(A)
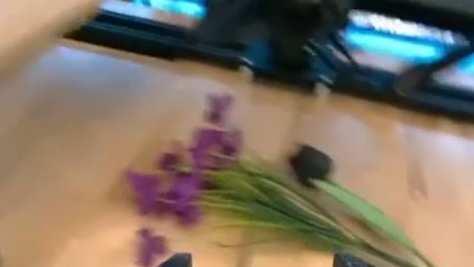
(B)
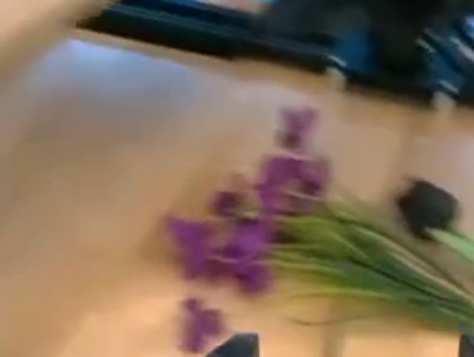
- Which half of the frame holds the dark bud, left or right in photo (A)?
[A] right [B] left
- A
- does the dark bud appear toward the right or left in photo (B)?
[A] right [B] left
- A
